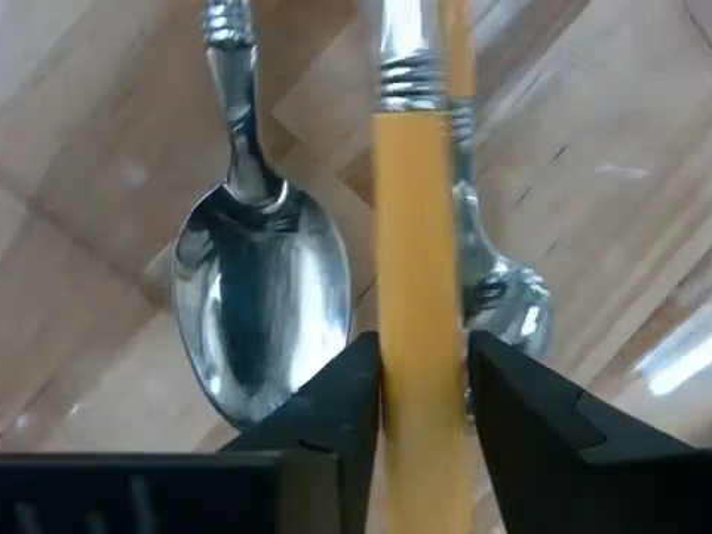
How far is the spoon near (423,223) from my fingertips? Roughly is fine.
0.03 m
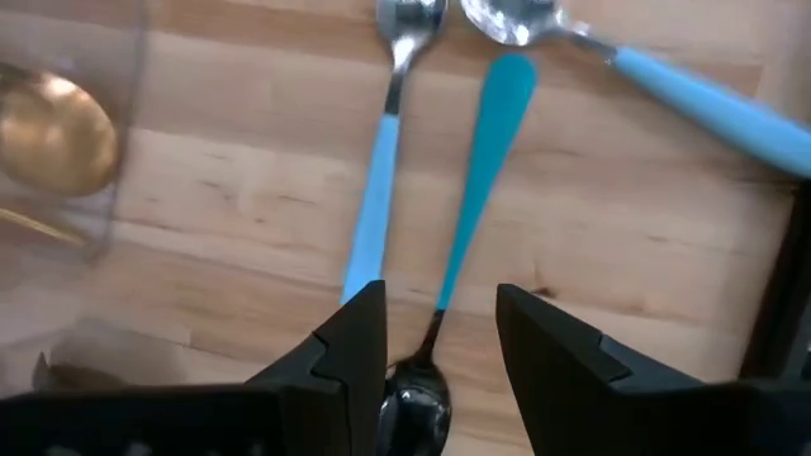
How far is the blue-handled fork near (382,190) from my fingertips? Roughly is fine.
0.08 m
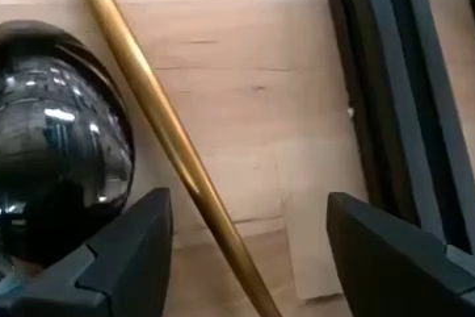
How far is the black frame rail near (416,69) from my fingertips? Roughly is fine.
0.06 m
